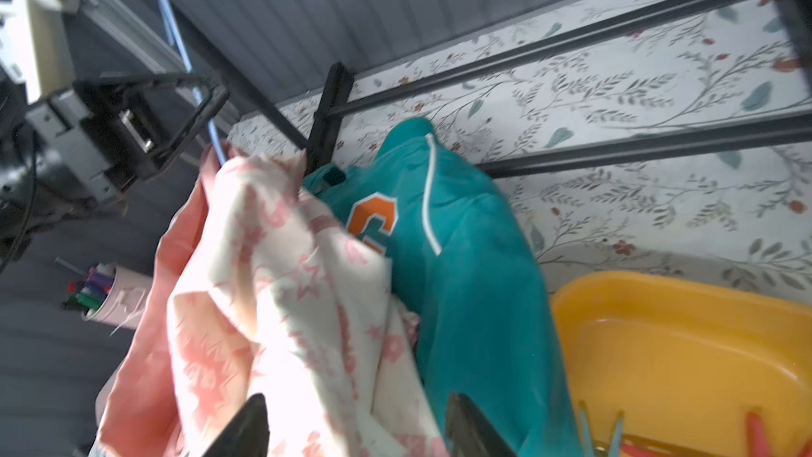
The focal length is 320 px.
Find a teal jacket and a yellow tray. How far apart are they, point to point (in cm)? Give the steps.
Teal jacket: at (475, 269), depth ≈ 19.6 cm
Yellow tray: at (665, 334), depth ≈ 24.8 cm
Difference in the image plane ≈ 17.2 cm
Depth difference = 24.8 - 19.6 = 5.2 cm
Total distance = sqrt(difference in the image plane^2 + depth difference^2) = sqrt(17.2^2 + 5.2^2) = 18.0 cm
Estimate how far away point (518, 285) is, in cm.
18.7
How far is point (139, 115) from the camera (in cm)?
22.5
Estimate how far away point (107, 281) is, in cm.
54.3
